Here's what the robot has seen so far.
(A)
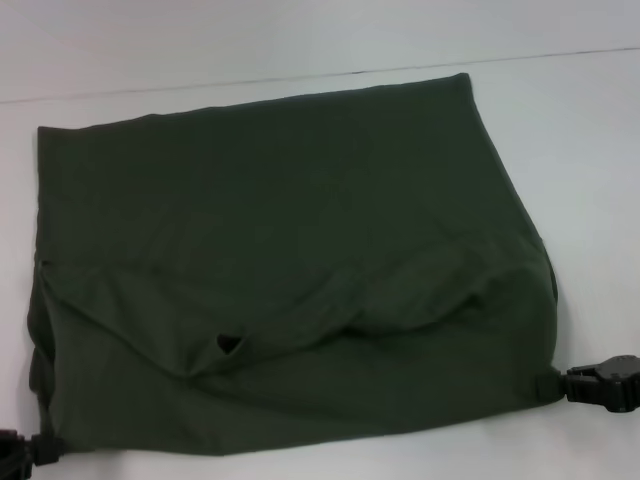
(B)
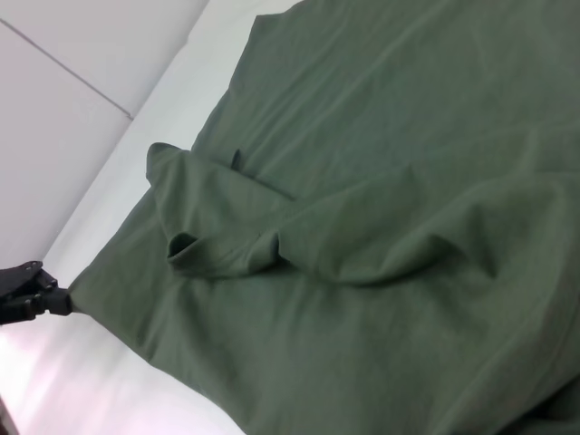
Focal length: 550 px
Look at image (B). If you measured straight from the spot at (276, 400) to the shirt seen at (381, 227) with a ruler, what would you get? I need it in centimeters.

Approximately 11.3 centimetres.

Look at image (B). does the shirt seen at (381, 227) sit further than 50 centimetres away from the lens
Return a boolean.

False

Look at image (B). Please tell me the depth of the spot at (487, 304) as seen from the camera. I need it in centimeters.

Approximately 24.8 centimetres.

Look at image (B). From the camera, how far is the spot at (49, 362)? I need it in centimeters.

Approximately 59.8 centimetres.

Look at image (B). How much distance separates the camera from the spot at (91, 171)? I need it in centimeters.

Approximately 94.5 centimetres.

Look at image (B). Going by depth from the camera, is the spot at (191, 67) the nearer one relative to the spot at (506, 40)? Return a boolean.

False

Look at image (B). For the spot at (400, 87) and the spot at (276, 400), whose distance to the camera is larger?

The spot at (400, 87).

